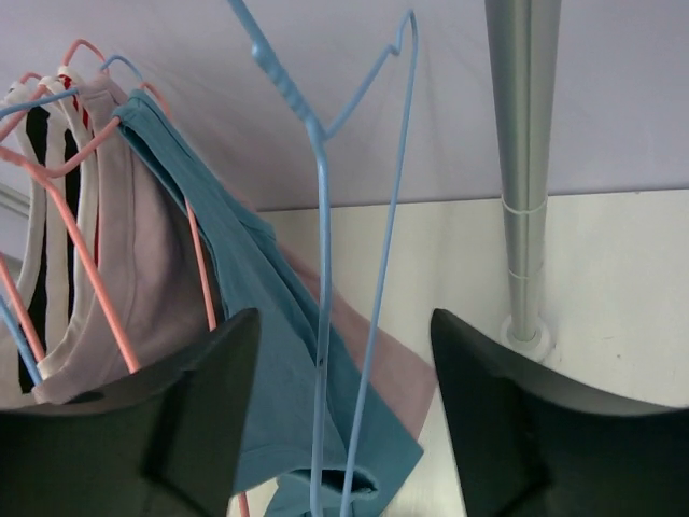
The surface at (x=76, y=352) has a depth from the camera of 238mm.
The surface at (x=286, y=311) is at a depth of 434mm.
The range from the camera to the surface at (x=130, y=436) is 62mm.
Between the surface at (x=103, y=378) and the surface at (x=478, y=375), the one more in the foreground is the surface at (x=478, y=375).
The z-distance from the camera to the surface at (x=384, y=276) is 594mm.
